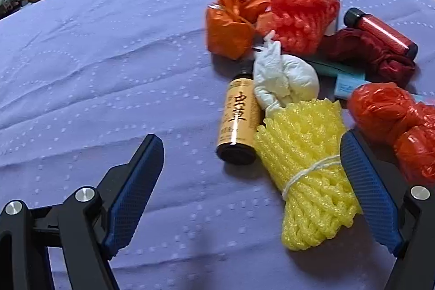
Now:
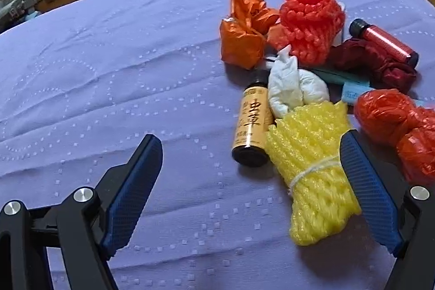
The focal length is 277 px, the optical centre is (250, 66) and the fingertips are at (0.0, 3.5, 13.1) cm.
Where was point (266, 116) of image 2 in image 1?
[252, 110]
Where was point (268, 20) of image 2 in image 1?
[258, 8]
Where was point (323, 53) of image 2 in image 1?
[314, 42]
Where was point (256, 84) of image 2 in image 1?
[242, 76]
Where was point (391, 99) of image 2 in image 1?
[388, 94]
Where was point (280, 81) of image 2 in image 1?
[264, 68]
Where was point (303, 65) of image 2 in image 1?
[292, 52]
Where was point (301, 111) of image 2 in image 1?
[296, 107]
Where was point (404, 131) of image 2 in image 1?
[403, 128]
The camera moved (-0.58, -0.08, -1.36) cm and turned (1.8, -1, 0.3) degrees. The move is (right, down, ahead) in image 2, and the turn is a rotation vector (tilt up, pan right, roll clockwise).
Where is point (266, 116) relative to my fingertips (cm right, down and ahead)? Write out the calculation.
Match in image 1: (252, 110)
Lens distortion: small
With the camera's turn undone = (252, 110) rotated by (-1.8, 1, -0.3) degrees = (257, 119)
Parallax in x = 257 − 266 = -9 px, too small to triangulate
Depth by eye ≈ 17.4 cm
Right of the camera = (x − centre x) × depth / focal length = (266 − 250) × 17.4 / 277 = 1.0 cm
Down from the camera = (y − centre y) × depth / focal length = (116 − 66) × 17.4 / 277 = 3.1 cm
Offset = (right, down, depth) − fingertips = (1.0, 3.1, 17.4) − (0.0, 3.5, 13.1) = (1.0, -0.4, 4.3) cm
Would the fingertips close on that exact spot? no
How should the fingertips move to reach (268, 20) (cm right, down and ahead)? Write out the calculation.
Match in image 1: (258, 8)
Lens distortion: small
With the camera's turn undone = (258, 8) rotated by (-1.8, 1, -0.3) degrees = (262, 17)
Parallax in x = 262 − 268 = -6 px, too small to triangulate
Depth by eye ≈ 24.1 cm
Right of the camera = (x − centre x) × depth / focal length = (268 − 250) × 24.1 / 277 = 1.6 cm
Down from the camera = (y − centre y) × depth / focal length = (20 − 66) × 24.1 / 277 = -4.0 cm
Offset = (right, down, depth) − fingertips = (1.6, -4.0, 24.1) − (0.0, 3.5, 13.1) = (1.6, -7.5, 11.0) cm
Would the fingertips close on that exact spot? no
